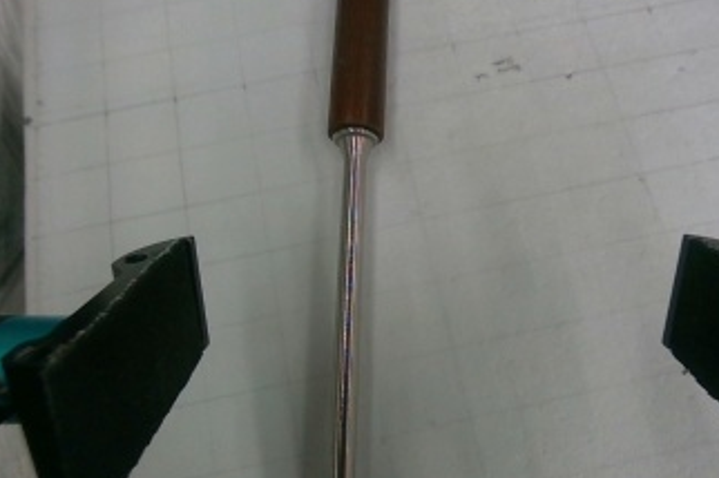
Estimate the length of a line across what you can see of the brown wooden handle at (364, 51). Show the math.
Physical size ≈ 1.6 cm
Edges: (335, 50), (384, 53)
Apparent size = √((384 - 335)² + (53 - 50)²) = 49 px
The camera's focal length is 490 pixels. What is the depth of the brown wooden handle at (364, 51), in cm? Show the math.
Depth = focal length · physical size / apparent size = 490 · 1.6 / 49 = 16.0 cm
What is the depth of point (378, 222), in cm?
15.0
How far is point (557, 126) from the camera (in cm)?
15.5
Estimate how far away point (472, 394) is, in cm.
13.4
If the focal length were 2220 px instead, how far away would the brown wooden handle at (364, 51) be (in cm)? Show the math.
Depth = focal length · physical size / apparent size = 2220 · 1.6 / 49 = 72.5 cm
